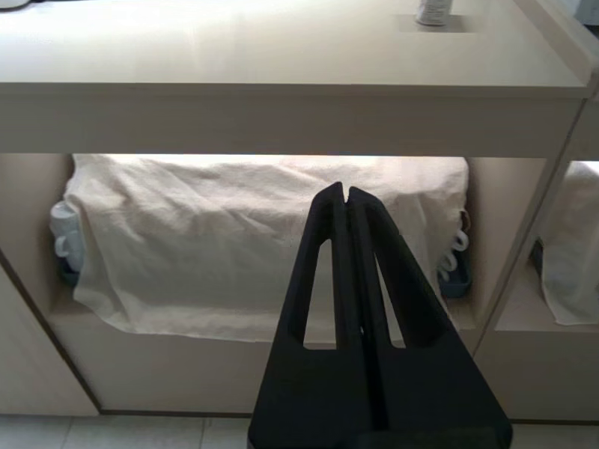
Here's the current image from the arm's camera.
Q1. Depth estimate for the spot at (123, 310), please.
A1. 91.6 centimetres

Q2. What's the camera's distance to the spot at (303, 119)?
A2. 57.7 centimetres

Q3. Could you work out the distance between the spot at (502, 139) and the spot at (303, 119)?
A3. 24.3 centimetres

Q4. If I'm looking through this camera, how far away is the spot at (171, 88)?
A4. 55.4 centimetres

